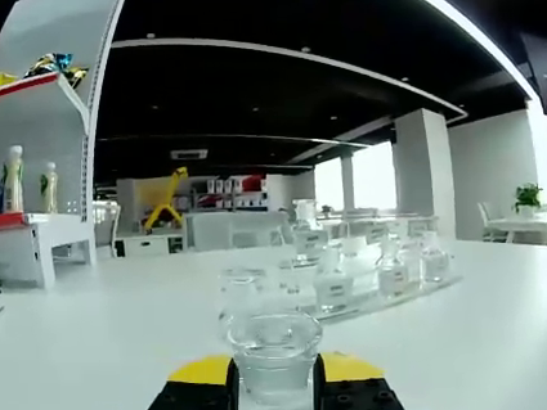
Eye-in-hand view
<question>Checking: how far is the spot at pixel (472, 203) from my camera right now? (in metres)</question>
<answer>About 4.254 m</answer>
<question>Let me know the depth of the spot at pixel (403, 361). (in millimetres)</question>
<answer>About 197 mm</answer>
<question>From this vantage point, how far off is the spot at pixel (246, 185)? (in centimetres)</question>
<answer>About 548.9 cm</answer>
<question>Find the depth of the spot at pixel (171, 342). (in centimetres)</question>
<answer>About 26.4 cm</answer>
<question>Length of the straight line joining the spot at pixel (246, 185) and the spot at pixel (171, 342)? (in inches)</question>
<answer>About 207.5 in</answer>
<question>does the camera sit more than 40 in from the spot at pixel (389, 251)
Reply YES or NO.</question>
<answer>NO</answer>
